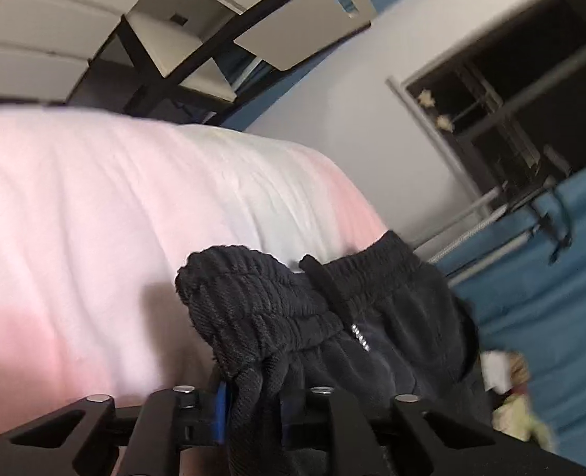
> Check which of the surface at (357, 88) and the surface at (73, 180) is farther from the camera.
The surface at (357, 88)
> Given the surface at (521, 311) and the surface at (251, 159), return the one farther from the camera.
The surface at (521, 311)
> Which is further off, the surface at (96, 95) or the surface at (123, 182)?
The surface at (96, 95)
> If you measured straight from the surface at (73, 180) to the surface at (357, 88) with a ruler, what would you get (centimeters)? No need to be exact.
159cm
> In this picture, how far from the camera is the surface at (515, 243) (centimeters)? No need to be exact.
109cm
